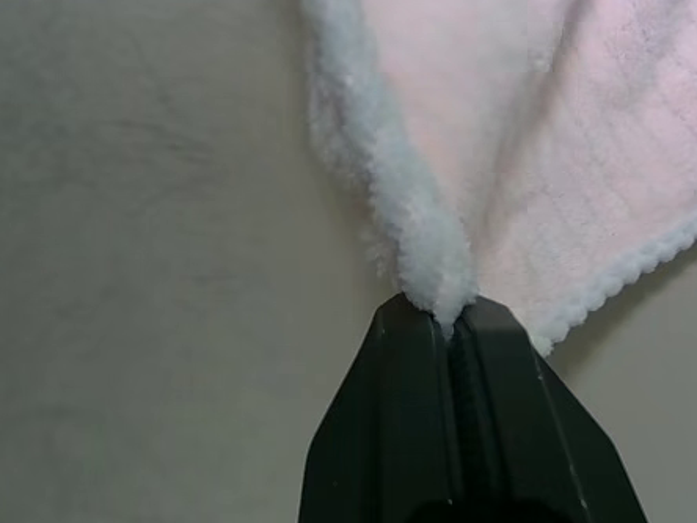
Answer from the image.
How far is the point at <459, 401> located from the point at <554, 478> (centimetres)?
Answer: Looks like 1.4 centimetres.
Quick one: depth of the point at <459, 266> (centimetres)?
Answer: I'd say 8.3 centimetres.
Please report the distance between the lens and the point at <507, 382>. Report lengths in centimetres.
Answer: About 6.8 centimetres from the camera.
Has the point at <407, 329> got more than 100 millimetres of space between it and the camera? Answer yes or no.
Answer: No.
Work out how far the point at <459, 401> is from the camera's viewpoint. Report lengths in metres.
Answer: About 0.071 metres.
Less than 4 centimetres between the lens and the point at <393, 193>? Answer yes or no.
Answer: No.
